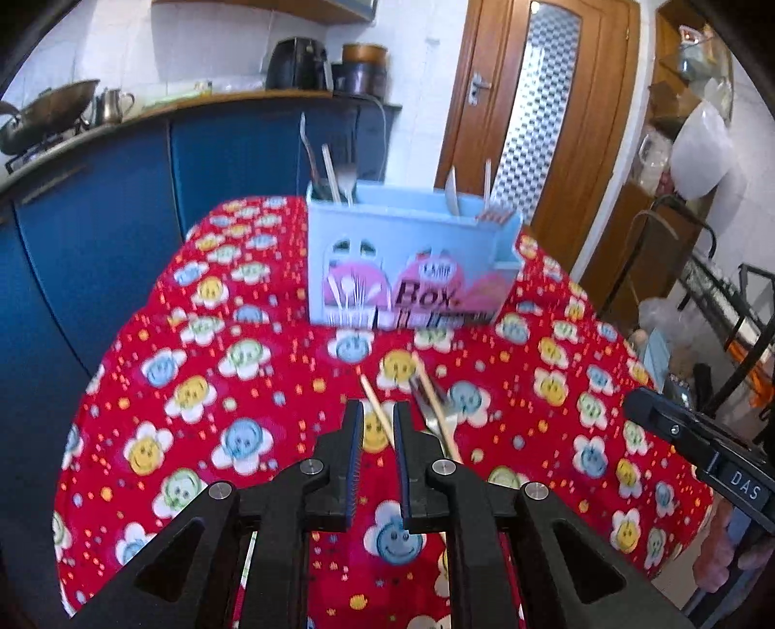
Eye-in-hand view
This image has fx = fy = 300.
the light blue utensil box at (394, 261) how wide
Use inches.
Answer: Roughly 4.9 inches.
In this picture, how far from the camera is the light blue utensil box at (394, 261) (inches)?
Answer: Roughly 8.6 inches.
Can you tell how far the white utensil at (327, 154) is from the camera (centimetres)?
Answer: Roughly 20.3 centimetres.
